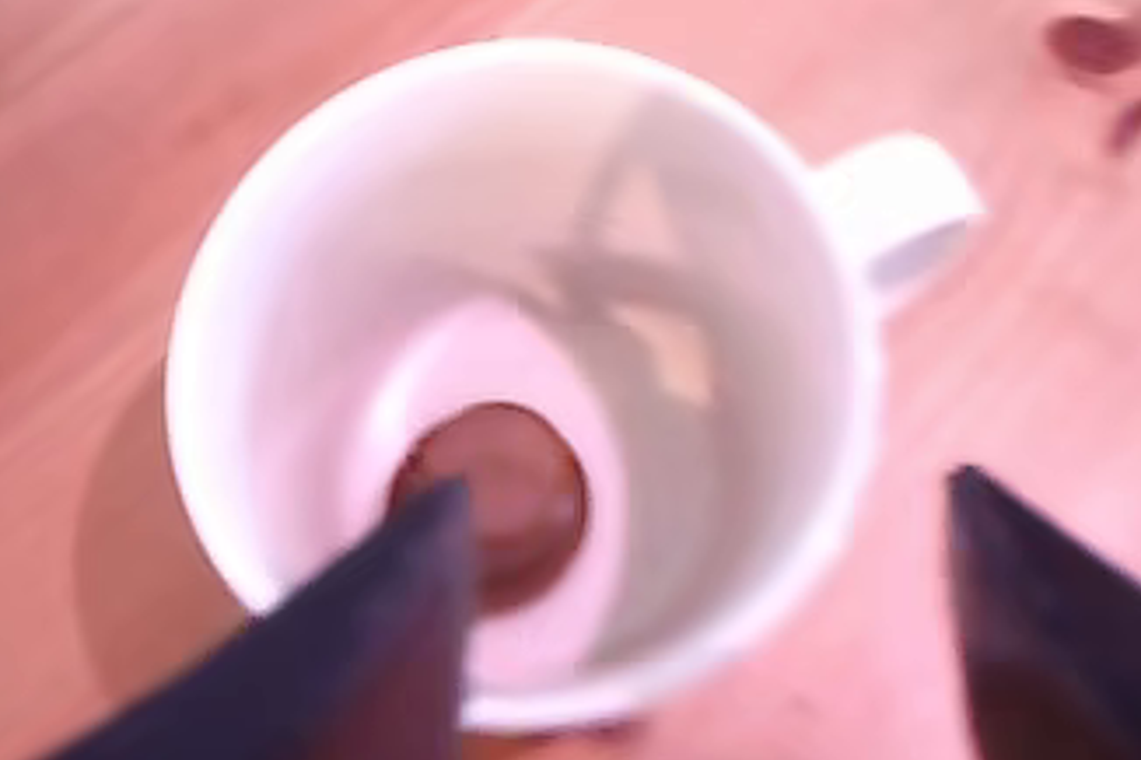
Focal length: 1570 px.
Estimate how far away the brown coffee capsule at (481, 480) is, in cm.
24.5
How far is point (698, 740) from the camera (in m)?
0.240
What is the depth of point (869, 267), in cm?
20.6
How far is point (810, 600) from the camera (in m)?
0.248
